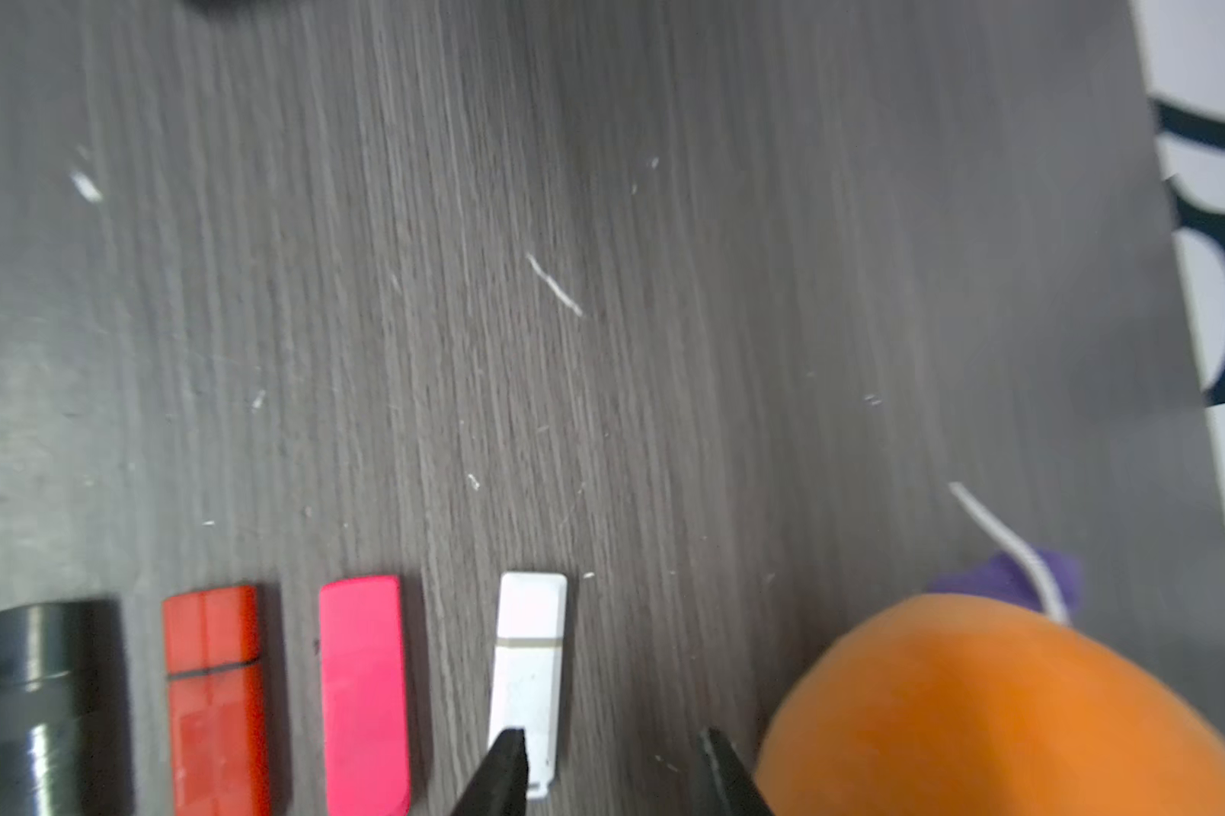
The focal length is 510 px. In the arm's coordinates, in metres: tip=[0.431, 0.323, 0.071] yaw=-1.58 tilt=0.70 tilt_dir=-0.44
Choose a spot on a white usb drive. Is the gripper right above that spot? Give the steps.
White usb drive: pixel (532, 594)
Spot straight below the gripper: (567, 689)
Error right in the picture ~ -0.009 m
Error up in the picture ~ 0.024 m
Picture right, in the arm's axes = (cos(yaw), sin(yaw)) = (cos(-1.58), sin(-1.58)) = (-0.009, -1.000)
Picture up, in the arm's axes = (-sin(yaw), cos(yaw)) = (1.000, -0.009)
Move = error right * picture right + error up * picture up = -0.009 * (-0.009, -1.000) + 0.024 * (1.000, -0.009) = (0.024, 0.009) m
Goal = tip + move = (0.431, 0.323) + (0.024, 0.009) = (0.455, 0.332) m
Length of the move = sqrt(0.024**2 + 0.009**2) = 0.026 m
Lined up (within 0.02 m)? 0.026 >= 0.02, so no
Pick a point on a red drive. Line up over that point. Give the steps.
Red drive: pixel (212, 629)
Spot straight below the gripper: (567, 689)
Error right in the picture ~ -0.082 m
Error up in the picture ~ 0.018 m
Picture right, in the arm's axes = (cos(yaw), sin(yaw)) = (cos(-1.58), sin(-1.58)) = (-0.009, -1.000)
Picture up, in the arm's axes = (-sin(yaw), cos(yaw)) = (1.000, -0.009)
Move = error right * picture right + error up * picture up = -0.082 * (-0.009, -1.000) + 0.018 * (1.000, -0.009) = (0.019, 0.082) m
Goal = tip + move = (0.431, 0.323) + (0.019, 0.082) = (0.450, 0.405) m
Length of the move = sqrt(0.019**2 + 0.082**2) = 0.084 m
Lined up before moving (within 0.02 m)? 0.084 >= 0.02, so no
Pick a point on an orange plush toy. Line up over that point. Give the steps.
Orange plush toy: pixel (984, 772)
Spot straight below the gripper: (567, 689)
Error right in the picture ~ 0.060 m
Error up in the picture ~ -0.001 m
Picture right, in the arm's axes = (cos(yaw), sin(yaw)) = (cos(-1.58), sin(-1.58)) = (-0.009, -1.000)
Picture up, in the arm's axes = (-sin(yaw), cos(yaw)) = (1.000, -0.009)
Move = error right * picture right + error up * picture up = 0.060 * (-0.009, -1.000) + (-0.001) * (1.000, -0.009) = (-0.002, -0.060) m
Goal = tip + move = (0.431, 0.323) + (-0.002, -0.060) = (0.429, 0.263) m
Length of the move = sqrt((-0.002)**2 + (-0.060)**2) = 0.060 m
Lined up before moving (within 0.02 m)? 0.060 >= 0.02, so no
